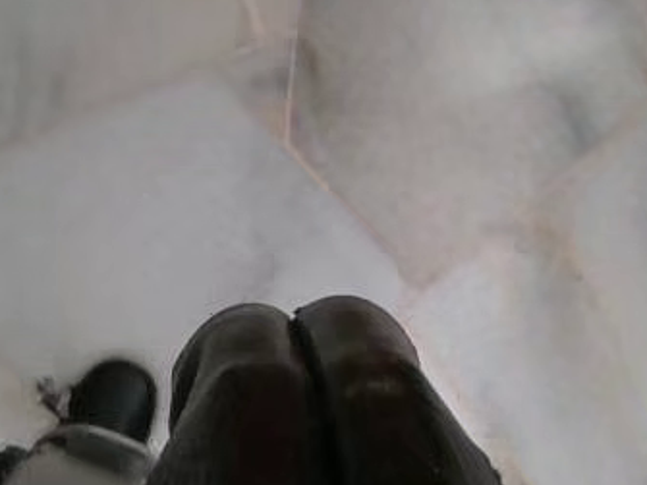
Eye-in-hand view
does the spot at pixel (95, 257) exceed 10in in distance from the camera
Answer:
yep
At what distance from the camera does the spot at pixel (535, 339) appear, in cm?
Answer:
approximately 67.6cm
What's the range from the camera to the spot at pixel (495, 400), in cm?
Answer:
approximately 67.0cm
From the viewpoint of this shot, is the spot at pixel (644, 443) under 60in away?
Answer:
yep
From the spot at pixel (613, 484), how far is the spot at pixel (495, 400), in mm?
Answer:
approximately 133mm
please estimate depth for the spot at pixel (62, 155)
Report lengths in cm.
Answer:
approximately 61.0cm
